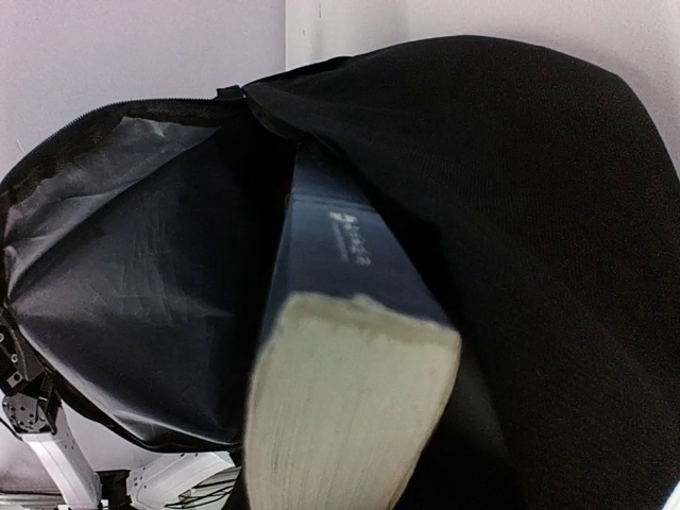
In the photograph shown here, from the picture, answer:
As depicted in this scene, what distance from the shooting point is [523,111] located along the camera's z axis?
0.321 ft

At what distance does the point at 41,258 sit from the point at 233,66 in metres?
0.476

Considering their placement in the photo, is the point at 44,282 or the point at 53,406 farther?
the point at 53,406

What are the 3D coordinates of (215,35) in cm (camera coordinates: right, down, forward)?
(-19.5, -36.7, 51.4)

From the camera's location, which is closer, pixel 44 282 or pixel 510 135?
pixel 510 135

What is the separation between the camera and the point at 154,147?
18.1cm

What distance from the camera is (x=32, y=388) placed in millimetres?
286

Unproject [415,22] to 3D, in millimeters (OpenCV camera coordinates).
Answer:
(66, -184, 245)

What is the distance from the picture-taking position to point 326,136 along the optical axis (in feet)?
0.380

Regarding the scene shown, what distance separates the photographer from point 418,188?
0.094 metres

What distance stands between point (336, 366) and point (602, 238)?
0.074 meters

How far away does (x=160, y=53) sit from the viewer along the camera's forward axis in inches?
19.33

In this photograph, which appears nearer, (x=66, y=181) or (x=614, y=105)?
(x=614, y=105)

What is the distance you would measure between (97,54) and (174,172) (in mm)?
488

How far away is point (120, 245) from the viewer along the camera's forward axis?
0.608 ft

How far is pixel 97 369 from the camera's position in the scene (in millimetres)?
182

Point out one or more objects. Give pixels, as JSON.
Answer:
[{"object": "book", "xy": [340, 276]}]

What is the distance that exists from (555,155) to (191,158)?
0.588 feet
